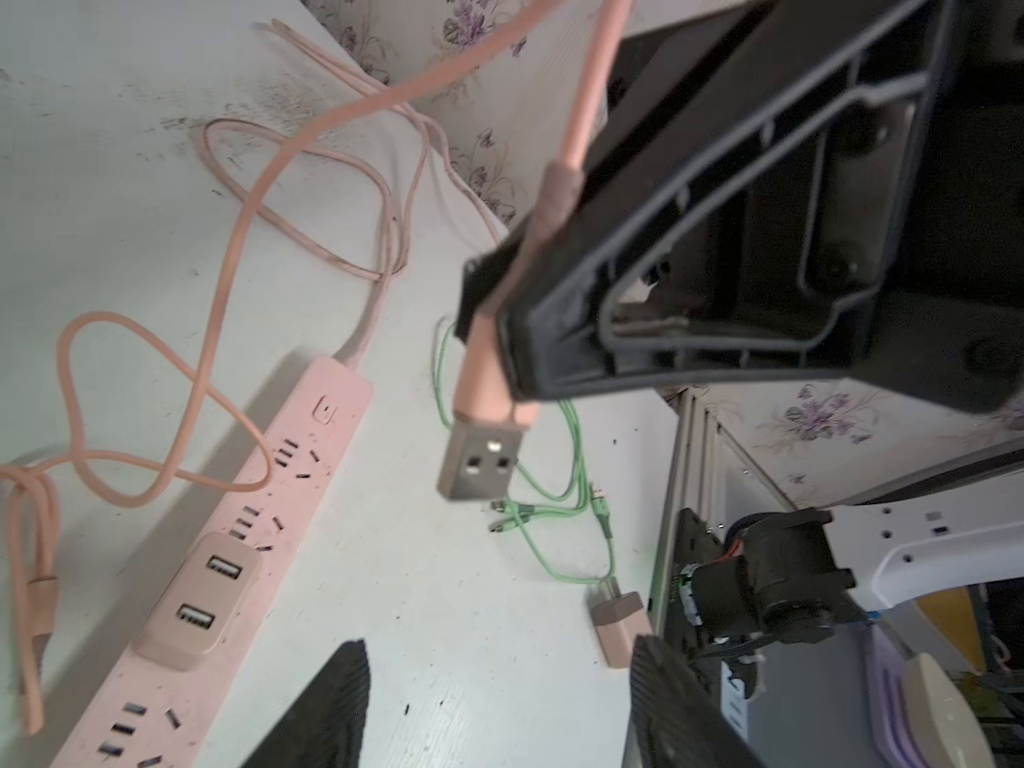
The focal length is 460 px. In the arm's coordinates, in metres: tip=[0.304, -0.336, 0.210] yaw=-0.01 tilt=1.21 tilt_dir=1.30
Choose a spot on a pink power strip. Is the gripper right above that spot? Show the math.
Pink power strip: pixel (125, 759)
Going straight down, the gripper lands at: (276, 730)
Gap right in the image ≈ -0.058 m
Gap up in the image ≈ -0.013 m
Image right, in the arm's axes = (cos(yaw), sin(yaw)) = (cos(-0.01), sin(-0.01)) = (1.000, -0.010)
Image up, in the arm's axes = (-sin(yaw), cos(yaw)) = (0.010, 1.000)
Move = gap right * image right + gap up * image up = -0.058 * (1.000, -0.010) + (-0.013) * (0.010, 1.000) = (-0.058, -0.012) m
New position = tip + move = (0.304, -0.336) + (-0.058, -0.012) = (0.246, -0.348) m
Distance to move = sqrt((-0.058)^2 + (-0.012)^2) = 0.059 m
Lined up (within 0.02 m)? 0.059 >= 0.02, so no
